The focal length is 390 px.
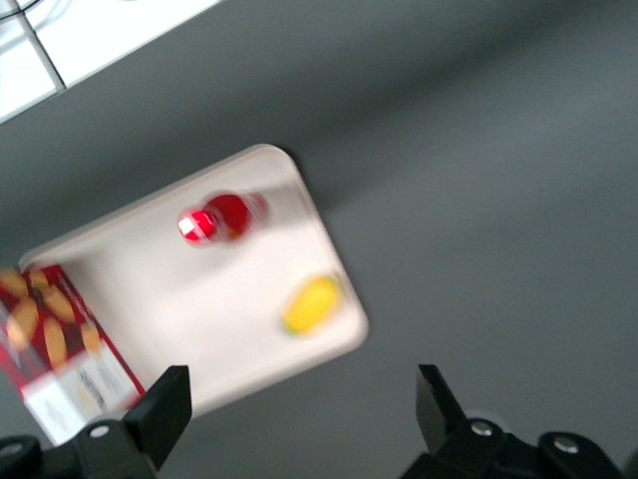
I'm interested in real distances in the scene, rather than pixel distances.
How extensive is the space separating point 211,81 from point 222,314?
28.5cm

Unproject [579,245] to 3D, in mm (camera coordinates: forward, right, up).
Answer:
(482, 324, -7)

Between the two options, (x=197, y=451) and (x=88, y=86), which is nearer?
(x=88, y=86)

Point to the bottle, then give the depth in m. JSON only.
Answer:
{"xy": [220, 217], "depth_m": 0.325}

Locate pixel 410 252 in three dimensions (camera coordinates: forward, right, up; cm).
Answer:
(48.0, 10.8, -1.6)

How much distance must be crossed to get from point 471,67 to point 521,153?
12.1 centimetres

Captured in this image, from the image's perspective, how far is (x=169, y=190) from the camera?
0.47 m

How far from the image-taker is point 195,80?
17.84 inches

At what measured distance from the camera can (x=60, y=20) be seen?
0.45 m

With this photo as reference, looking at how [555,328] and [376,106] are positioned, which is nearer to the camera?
[376,106]

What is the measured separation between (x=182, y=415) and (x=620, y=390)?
1.942ft

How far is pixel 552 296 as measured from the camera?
48.9 cm

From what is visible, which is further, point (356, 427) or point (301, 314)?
point (356, 427)

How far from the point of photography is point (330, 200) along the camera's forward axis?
1.546 ft

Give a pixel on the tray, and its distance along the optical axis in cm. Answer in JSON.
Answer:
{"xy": [190, 330], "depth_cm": 48.9}

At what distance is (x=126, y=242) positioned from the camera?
47.6 centimetres

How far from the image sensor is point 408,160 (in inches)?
18.37

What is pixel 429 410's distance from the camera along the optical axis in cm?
11.5

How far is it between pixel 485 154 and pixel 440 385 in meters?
0.41
